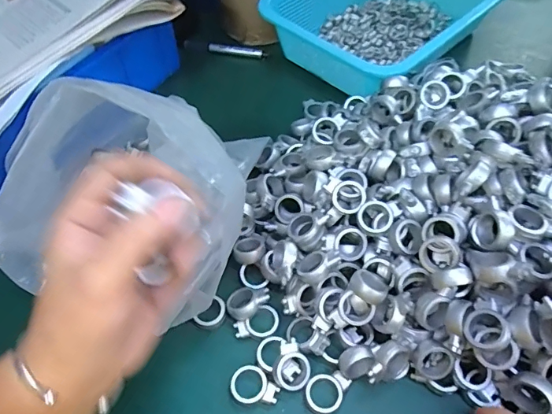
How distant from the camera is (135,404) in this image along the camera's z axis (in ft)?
1.017

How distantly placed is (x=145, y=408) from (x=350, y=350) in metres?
0.150

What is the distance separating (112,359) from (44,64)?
0.886ft

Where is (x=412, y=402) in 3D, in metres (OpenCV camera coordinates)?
(0.094, 0.135, 0.303)

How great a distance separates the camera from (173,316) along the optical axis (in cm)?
30.6

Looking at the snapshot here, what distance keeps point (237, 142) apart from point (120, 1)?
6.36 inches

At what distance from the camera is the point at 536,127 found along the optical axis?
32.5 centimetres

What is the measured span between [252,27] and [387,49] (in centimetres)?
16.2

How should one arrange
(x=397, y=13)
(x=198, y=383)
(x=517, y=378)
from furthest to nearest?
(x=397, y=13)
(x=198, y=383)
(x=517, y=378)

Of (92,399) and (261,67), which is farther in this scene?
(261,67)

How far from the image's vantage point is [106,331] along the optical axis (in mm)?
203

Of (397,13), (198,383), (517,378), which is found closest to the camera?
(517,378)

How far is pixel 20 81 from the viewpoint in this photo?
35.7 cm

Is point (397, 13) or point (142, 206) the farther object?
point (397, 13)

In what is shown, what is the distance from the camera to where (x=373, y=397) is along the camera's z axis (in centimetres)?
30.7

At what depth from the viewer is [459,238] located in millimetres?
300

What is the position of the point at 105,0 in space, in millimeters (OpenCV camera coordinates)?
(-150, -182, 386)

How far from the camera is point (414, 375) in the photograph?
312 mm

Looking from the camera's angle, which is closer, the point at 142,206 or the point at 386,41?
the point at 142,206

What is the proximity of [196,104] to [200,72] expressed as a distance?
56 mm

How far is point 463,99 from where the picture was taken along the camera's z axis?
392 millimetres

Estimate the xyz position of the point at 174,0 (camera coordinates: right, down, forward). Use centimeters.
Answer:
(-9.8, -20.0, 42.3)

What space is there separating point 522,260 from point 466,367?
0.086 m
